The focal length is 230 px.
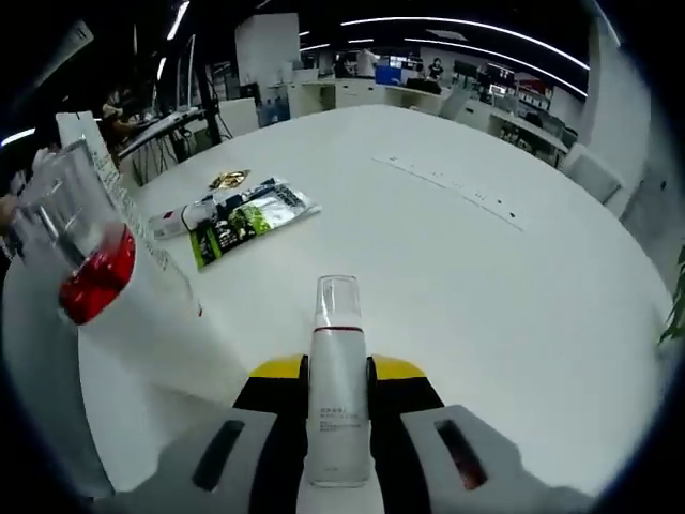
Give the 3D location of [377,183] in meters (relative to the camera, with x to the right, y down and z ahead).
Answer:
(0.055, -0.107, 0.311)

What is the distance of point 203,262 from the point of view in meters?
0.217

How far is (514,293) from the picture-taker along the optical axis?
17.4 centimetres

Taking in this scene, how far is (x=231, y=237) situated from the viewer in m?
0.241

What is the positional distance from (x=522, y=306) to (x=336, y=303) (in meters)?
0.184

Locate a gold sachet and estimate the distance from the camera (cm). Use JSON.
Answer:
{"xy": [229, 179], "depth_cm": 35.6}

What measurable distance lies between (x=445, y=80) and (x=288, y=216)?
226.39 inches

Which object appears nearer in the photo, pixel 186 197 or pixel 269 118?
pixel 186 197

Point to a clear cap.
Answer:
[338,299]

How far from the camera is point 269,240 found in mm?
237

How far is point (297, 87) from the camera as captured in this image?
108.66 inches

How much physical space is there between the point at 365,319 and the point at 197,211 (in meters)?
0.243

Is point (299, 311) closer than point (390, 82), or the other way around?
point (299, 311)

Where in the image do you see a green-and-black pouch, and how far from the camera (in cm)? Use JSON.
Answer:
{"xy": [243, 220], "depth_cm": 25.9}

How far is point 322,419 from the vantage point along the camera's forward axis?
0.075 m

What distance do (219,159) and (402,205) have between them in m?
0.442

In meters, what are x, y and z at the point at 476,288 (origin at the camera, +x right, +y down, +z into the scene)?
(0.129, 0.029, 0.183)

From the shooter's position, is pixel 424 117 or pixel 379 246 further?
pixel 424 117

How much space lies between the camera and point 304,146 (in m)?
0.442

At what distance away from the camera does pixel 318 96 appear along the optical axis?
3.048m
